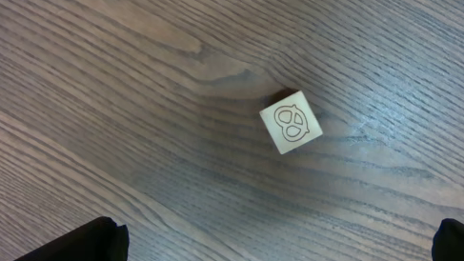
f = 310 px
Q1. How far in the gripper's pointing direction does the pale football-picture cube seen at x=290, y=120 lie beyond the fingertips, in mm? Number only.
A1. 102

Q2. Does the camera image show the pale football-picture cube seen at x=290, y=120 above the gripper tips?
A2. yes

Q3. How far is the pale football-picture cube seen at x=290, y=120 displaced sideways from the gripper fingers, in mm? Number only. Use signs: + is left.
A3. -14

